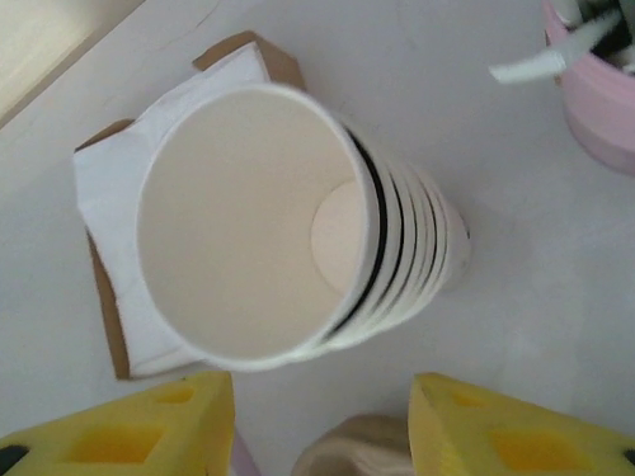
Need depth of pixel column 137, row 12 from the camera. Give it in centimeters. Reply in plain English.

Relative to the camera, pixel column 137, row 12 sits at a depth of 49.2cm.

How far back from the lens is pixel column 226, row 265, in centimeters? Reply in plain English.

Looking through the camera, pixel column 226, row 265 is about 19.3cm away.

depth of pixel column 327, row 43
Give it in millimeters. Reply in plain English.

In camera coordinates, pixel column 327, row 43 has a depth of 383mm.

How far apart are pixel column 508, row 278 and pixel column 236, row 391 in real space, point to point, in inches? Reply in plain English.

A straight line from pixel column 508, row 278 to pixel column 236, row 391 would be 9.1in long.

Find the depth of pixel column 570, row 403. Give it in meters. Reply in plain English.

In camera coordinates, pixel column 570, row 403 has a depth of 0.292m.

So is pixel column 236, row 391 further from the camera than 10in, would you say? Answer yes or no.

Yes.

